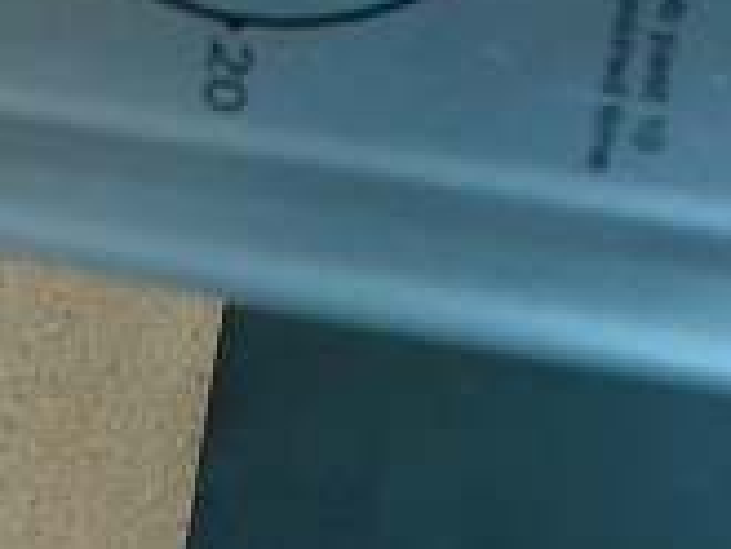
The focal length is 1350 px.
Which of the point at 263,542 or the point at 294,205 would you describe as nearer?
the point at 294,205

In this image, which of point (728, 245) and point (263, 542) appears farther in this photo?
point (263, 542)

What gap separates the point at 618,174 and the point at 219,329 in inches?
15.69

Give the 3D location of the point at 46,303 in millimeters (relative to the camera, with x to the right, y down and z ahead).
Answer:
(-79, 7, 334)

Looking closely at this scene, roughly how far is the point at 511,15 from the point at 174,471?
1.277 ft

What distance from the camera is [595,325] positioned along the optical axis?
8.3 cm

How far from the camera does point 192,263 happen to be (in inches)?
3.40

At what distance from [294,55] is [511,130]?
0.046 feet

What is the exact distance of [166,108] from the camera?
85mm

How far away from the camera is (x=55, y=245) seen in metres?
0.088

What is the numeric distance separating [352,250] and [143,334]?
326 millimetres

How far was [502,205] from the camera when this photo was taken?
8.3 centimetres

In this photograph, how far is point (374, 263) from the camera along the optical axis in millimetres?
84

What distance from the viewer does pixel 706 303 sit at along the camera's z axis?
82 millimetres

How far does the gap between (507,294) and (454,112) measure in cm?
1.2

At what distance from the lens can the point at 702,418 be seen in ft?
1.415

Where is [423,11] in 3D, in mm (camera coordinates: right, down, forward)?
(3, -16, 83)

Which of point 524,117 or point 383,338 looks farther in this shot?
point 383,338

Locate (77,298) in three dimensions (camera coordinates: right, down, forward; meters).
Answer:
(-0.075, 0.006, 0.351)

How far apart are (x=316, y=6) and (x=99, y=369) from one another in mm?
303

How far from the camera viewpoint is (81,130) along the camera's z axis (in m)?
0.086
